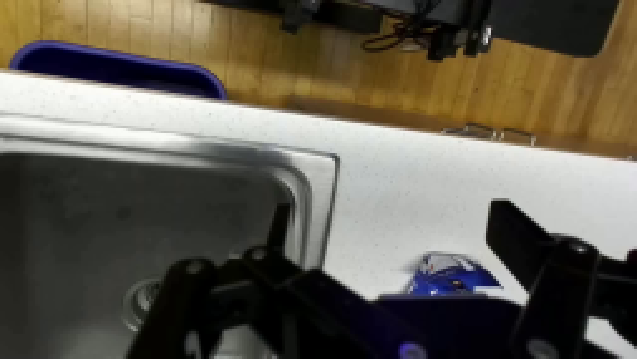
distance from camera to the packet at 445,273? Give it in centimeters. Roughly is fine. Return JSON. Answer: {"estimate_cm": 49}
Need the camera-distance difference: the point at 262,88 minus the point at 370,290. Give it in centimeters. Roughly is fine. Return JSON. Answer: {"estimate_cm": 74}
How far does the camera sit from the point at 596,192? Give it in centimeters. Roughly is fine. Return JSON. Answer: {"estimate_cm": 58}
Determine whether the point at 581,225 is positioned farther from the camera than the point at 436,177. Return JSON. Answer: {"estimate": true}
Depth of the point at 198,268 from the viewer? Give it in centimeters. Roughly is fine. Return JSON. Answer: {"estimate_cm": 11}
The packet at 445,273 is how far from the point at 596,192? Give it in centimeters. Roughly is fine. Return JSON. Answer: {"estimate_cm": 31}
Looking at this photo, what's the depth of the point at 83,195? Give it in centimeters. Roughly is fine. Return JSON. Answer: {"estimate_cm": 53}
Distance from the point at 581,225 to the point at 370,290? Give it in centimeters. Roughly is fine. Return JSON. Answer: {"estimate_cm": 37}
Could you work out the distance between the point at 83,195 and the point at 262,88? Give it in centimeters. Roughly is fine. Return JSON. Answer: {"estimate_cm": 83}
